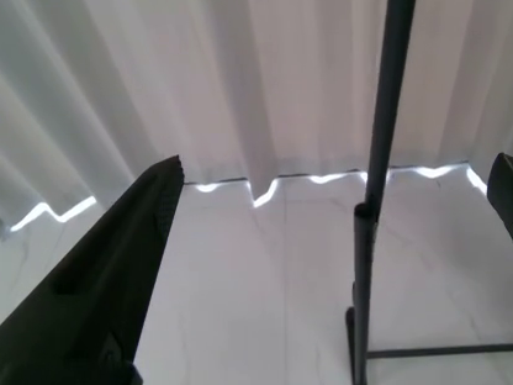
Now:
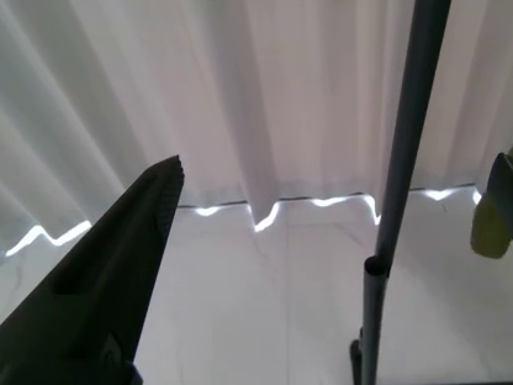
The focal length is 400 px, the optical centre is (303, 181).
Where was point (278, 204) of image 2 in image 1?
[276, 180]
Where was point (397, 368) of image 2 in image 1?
[391, 333]
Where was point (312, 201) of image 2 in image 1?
[309, 178]
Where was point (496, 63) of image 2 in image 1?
[488, 39]
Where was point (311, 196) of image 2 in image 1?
[308, 173]
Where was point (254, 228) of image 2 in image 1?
[253, 204]
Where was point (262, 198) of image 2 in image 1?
[260, 174]
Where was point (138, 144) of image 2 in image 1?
[141, 123]
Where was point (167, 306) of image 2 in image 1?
[169, 278]
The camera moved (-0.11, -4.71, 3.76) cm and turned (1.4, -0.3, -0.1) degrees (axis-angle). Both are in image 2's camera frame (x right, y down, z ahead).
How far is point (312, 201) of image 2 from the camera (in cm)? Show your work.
In image 1: (309, 178)
Lens distortion: small
With the camera's turn undone = (309, 178) rotated by (-1.4, 0.3, 0.1) degrees = (311, 188)
Parallax in y = 188 - 201 = -13 px
Pixels from centre = 188 - 181 = 7 px
Depth = (focal length × move down - pixels from centre × move ahead) / parallax = (400 × (-4.71) - 7 × 3.76) / (-13) = (-1884 - 26.32) / (-13) = -1910.32 / (-13) = 146.9 cm
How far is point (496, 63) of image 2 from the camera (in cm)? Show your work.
In image 1: (488, 39)
Lens distortion: small
With the camera's turn undone = (488, 39) rotated by (-1.4, 0.3, 0.1) degrees = (489, 50)
Parallax in y = 50 - 63 = -13 px
Pixels from centre = 50 - 181 = -131 px
Depth = (focal length × move down - pixels from centre × move ahead) / parallax = (400 × (-4.71) - (-131) × 3.76) / (-13) = (-1884 - (-492.56)) / (-13) = -1391.44 / (-13) = 107.0 cm
